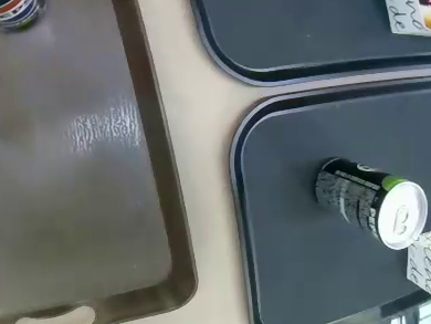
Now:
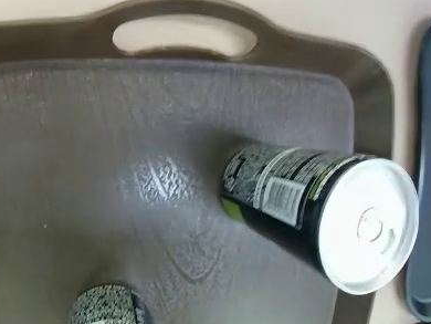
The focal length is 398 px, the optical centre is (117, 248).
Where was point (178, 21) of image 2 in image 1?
out of view
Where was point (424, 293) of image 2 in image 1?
[252, 62]
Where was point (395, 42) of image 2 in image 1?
out of view
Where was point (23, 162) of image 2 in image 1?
out of view
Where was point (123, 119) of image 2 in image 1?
out of view
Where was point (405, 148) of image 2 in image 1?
out of view
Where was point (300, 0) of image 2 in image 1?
out of view
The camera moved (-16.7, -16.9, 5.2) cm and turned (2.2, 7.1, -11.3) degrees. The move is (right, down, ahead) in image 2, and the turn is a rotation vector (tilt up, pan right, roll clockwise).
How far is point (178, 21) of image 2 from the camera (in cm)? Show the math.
In image 1: out of view, so can't triangulate
Depth by eye ≈ 20.6 cm
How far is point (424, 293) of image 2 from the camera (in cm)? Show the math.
In image 1: (252, 62)
Lens distortion: too large to triangulate
Depth by eye ≈ 28.0 cm
